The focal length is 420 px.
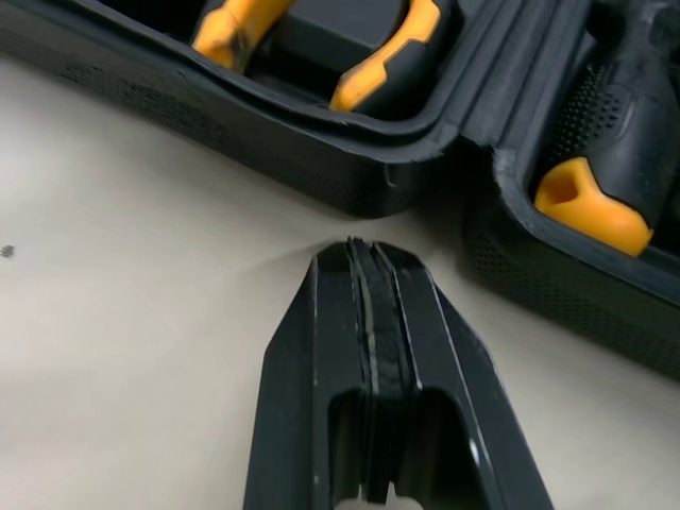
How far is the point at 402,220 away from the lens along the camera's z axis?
108mm

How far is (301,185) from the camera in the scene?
10.5 centimetres

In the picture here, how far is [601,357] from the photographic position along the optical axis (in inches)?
3.79

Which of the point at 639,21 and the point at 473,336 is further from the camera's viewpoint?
the point at 639,21

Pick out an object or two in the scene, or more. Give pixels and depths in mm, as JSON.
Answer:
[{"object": "hinge", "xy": [480, 109], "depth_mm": 91}]

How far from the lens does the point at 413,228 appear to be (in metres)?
0.11

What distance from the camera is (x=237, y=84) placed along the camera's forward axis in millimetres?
86

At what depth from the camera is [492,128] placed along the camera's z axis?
0.09 m

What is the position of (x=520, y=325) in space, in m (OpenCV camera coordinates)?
(0.042, 0.017, 0.098)

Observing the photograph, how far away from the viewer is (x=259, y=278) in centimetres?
9.8

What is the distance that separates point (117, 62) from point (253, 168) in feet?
0.13

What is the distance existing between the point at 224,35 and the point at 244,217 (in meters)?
0.04

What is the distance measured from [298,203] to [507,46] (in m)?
0.07

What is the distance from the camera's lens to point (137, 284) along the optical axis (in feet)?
0.31

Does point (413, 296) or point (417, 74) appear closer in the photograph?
point (413, 296)

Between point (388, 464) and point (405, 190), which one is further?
point (405, 190)

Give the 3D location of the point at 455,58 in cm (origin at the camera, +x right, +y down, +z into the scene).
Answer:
(2.7, -4.7, 9.9)

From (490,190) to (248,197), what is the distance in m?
0.06
